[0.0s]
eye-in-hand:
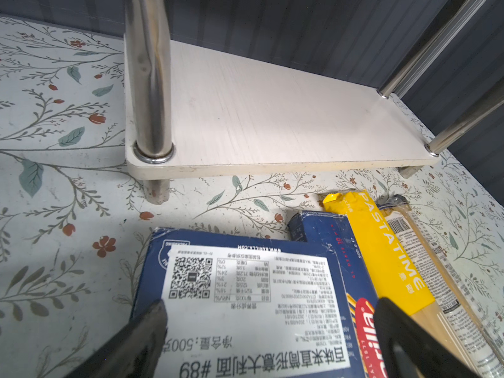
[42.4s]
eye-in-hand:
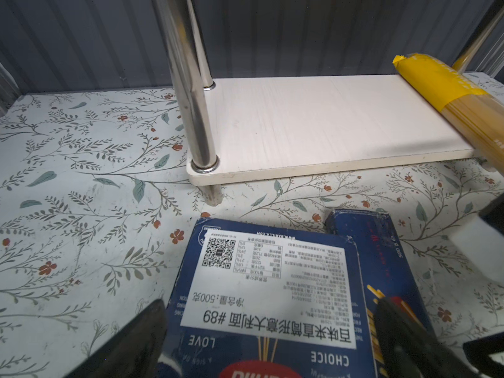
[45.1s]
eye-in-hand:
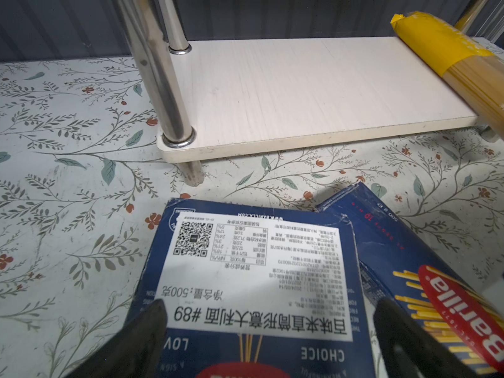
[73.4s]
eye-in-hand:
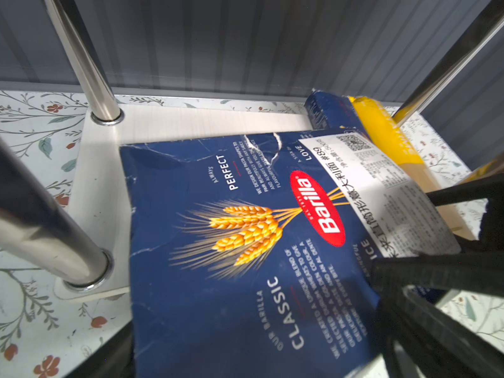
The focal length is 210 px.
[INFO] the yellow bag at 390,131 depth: 12.9 inches
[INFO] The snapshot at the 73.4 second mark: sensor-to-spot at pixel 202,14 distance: 13.6 inches
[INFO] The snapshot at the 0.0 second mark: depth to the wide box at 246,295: 5.1 inches
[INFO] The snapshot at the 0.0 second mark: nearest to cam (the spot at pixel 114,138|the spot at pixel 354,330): the spot at pixel 354,330
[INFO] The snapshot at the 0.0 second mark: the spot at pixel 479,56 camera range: 21.3 inches
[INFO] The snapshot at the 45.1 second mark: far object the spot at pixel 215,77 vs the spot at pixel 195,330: the spot at pixel 215,77
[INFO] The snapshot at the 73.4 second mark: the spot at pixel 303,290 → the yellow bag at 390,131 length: 13.3 inches
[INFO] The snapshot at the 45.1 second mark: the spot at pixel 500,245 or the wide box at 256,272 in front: the wide box at 256,272
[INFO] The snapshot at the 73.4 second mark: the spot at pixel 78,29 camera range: 7.1 inches
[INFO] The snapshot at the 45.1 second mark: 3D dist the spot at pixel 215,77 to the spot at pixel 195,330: 9.7 inches
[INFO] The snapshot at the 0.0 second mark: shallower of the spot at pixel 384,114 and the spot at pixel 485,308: the spot at pixel 485,308
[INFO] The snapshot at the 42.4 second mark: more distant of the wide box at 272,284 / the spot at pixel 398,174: the spot at pixel 398,174
